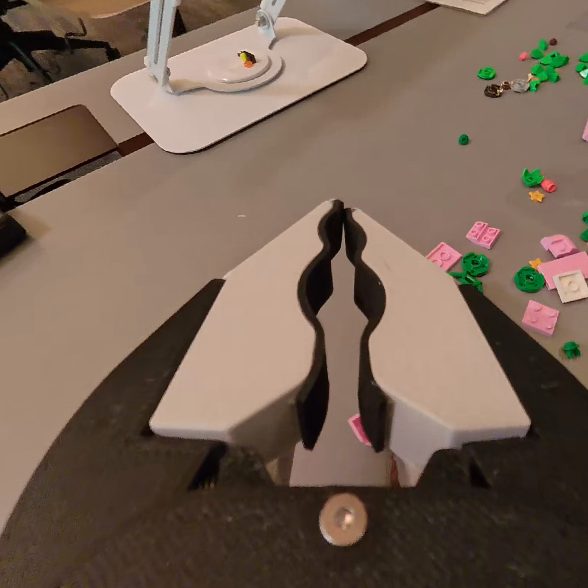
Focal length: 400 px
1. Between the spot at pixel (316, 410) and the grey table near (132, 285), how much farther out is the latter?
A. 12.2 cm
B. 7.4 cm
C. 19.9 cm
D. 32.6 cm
C. 19.9 cm
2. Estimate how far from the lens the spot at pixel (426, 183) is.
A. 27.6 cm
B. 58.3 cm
A. 27.6 cm
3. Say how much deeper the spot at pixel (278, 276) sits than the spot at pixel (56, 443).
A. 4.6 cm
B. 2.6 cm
B. 2.6 cm
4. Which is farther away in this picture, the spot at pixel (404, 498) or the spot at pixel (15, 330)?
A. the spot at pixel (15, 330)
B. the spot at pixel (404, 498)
A. the spot at pixel (15, 330)
